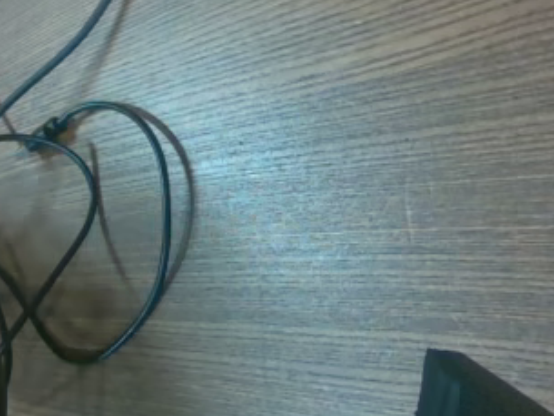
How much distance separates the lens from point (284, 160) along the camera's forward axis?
0.218 metres

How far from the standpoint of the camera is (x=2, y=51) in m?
0.321

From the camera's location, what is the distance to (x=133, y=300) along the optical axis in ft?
0.866

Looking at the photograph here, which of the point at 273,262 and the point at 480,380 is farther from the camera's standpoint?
the point at 273,262

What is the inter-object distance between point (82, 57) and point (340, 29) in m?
0.142

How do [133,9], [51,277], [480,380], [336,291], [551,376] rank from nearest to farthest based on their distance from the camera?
[480,380], [551,376], [336,291], [133,9], [51,277]

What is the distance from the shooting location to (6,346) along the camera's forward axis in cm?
32.2

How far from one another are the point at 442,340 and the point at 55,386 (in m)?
0.202

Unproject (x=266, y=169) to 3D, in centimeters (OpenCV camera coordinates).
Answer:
(-0.5, -1.5, 22.2)

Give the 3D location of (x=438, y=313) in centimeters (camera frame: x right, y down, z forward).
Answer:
(4.9, 3.2, 18.9)

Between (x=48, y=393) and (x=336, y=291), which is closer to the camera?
(x=336, y=291)

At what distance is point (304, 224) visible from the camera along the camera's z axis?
214 mm

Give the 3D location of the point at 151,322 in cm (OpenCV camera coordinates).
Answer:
(-5.5, 5.0, 25.9)

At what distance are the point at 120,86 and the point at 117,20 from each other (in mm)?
32

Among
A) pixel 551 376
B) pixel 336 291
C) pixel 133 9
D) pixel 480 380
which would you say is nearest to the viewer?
pixel 480 380

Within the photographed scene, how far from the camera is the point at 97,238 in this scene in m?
0.277

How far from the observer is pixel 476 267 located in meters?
0.182

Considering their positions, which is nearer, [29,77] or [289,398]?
[289,398]

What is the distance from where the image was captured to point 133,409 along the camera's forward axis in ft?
0.872

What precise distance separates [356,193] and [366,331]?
46mm

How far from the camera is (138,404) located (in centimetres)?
26.4

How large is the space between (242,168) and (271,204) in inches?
0.75

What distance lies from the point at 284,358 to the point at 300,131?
0.272ft
